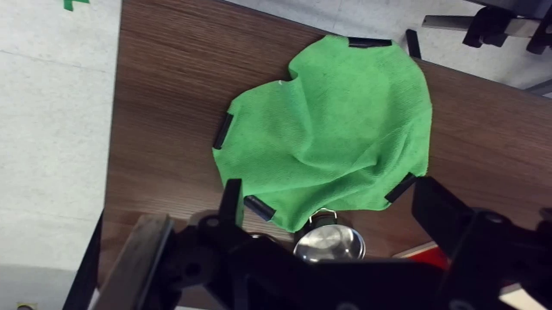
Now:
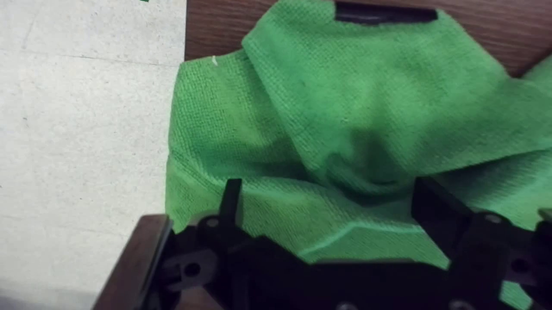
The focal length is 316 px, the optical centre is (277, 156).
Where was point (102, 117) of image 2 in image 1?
[22, 107]
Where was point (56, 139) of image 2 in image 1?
out of view
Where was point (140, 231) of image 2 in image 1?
on the gripper
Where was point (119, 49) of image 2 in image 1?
[41, 49]
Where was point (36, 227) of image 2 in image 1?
out of view
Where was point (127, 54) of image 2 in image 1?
[50, 54]
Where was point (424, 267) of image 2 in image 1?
on the gripper
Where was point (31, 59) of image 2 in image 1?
out of view
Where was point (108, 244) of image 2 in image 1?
[25, 221]
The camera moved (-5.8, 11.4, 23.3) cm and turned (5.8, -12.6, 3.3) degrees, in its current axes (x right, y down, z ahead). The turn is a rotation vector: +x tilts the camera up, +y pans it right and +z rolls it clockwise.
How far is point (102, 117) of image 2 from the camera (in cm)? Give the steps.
In image 1: (22, 107)
Lens distortion: small
Corrected for the turn = (22, 107) rotated by (-5.8, 12.6, -3.3) degrees = (121, 155)
Parallax in y = 155 - 117 = 38 px
Pixels from centre = 155 - 156 = -1 px
Depth = (focal length · move down - pixels from centre · move ahead) / parallax = (316 · 11.4 - (-1) · 23.3) / 38 = (3602.4 - (-23.3)) / 38 = 3625.7 / 38 = 95.4 cm
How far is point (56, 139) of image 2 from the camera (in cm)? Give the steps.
In image 1: out of view, so can't triangulate
Estimated depth ≈ 101.3 cm
